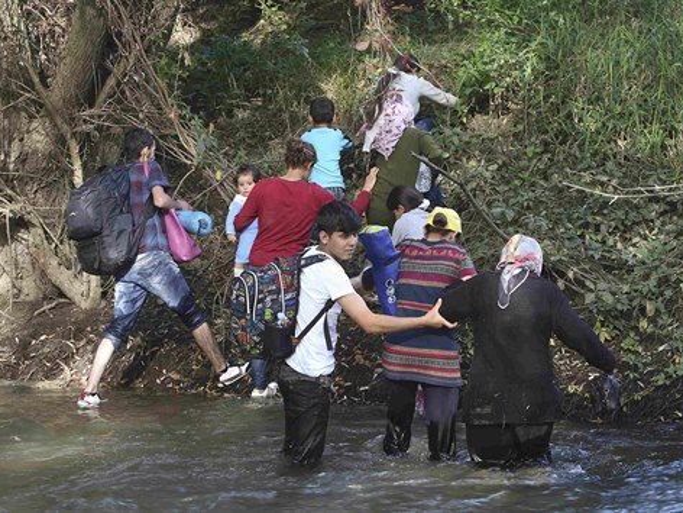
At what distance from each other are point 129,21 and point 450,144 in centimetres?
323

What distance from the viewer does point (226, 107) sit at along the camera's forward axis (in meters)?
14.3

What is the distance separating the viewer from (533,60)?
12.9m

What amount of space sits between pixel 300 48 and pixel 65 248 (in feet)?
11.5

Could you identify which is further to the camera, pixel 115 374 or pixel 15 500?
pixel 115 374

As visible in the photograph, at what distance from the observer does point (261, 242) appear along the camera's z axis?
9334 millimetres

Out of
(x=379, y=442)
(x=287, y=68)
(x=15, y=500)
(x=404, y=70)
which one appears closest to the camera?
(x=15, y=500)

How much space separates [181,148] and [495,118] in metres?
3.16

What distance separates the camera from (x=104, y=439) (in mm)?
9218

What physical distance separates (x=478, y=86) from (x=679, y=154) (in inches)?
90.5

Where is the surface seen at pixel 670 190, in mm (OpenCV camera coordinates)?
(2875, -575, 11419)

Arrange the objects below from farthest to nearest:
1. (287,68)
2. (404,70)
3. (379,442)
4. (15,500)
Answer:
(287,68) > (404,70) > (379,442) > (15,500)

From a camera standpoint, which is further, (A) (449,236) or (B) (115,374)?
(B) (115,374)

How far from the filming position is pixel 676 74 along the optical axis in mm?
12371

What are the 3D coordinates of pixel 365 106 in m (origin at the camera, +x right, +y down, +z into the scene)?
(0.22, -1.41, 12.22)

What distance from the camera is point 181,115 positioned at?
1238 cm

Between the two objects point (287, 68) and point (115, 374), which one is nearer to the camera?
point (115, 374)

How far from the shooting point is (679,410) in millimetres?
9661

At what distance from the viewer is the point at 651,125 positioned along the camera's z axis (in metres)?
12.2

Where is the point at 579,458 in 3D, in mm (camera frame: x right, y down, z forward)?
(1558, 1322, 8549)

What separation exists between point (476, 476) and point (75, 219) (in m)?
3.97

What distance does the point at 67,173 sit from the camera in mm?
12566

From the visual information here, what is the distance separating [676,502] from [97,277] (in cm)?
679
